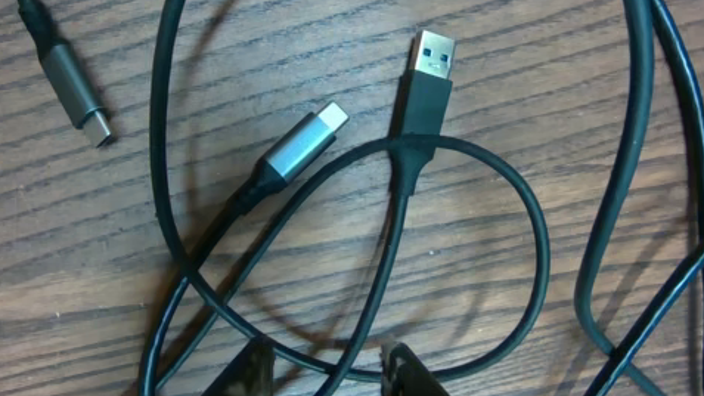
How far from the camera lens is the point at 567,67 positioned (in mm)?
158

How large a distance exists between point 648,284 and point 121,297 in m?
0.174

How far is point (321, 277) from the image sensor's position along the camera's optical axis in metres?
0.150

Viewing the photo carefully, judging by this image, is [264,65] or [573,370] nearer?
[264,65]

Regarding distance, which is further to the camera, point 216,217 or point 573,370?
point 573,370

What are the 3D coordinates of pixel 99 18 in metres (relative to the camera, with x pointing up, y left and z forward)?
(0.051, 0.073, 0.134)

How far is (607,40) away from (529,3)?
0.030m

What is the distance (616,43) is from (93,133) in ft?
0.545

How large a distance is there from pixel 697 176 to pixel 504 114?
2.88 inches

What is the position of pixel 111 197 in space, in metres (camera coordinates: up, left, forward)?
(0.000, 0.071, 0.138)

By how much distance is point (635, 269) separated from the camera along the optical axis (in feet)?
0.548

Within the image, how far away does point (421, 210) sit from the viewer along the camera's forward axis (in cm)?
15.3

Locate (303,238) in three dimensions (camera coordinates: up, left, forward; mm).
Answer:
(-13, 15, 148)

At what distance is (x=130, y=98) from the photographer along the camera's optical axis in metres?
0.137

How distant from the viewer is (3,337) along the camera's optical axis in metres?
0.136

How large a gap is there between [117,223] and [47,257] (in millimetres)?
22

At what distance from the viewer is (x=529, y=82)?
0.512 feet

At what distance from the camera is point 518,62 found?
155mm

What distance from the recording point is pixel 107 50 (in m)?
0.135

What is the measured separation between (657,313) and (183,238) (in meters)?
0.151

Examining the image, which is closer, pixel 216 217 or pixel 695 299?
pixel 216 217
